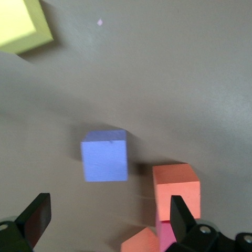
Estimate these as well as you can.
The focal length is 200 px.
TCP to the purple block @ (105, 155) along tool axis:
11.5 centimetres
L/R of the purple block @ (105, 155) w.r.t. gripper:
left
